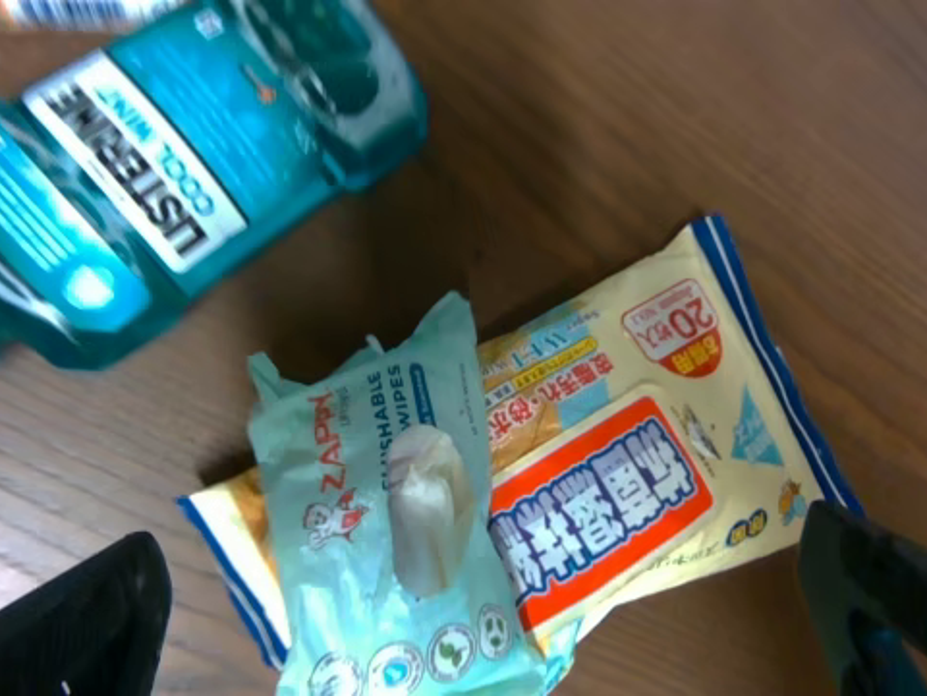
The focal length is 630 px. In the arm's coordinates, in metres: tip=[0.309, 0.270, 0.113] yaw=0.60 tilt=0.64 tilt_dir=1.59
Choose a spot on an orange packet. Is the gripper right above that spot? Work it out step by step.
Orange packet: pixel (663, 484)
Spot straight below the gripper: (361, 506)
Error right in the image ≈ 0.103 m
Error up in the image ≈ 0.000 m
Image right, in the arm's axes = (cos(yaw), sin(yaw)) = (cos(0.60), sin(0.60)) = (0.825, 0.565)
Image up, in the arm's axes = (-sin(yaw), cos(yaw)) = (-0.565, 0.825)
Move = error right · image right + error up · image up = 0.103 · (0.825, 0.565) + 0.000 · (-0.565, 0.825) = (0.085, 0.058) m
Target = tip + move = (0.309, 0.270) + (0.085, 0.058) = (0.394, 0.328) m
Distance to move = √(0.085² + 0.058²) = 0.103 m
Lined up (within 0.02 m)? 0.103 ≥ 0.02, so no
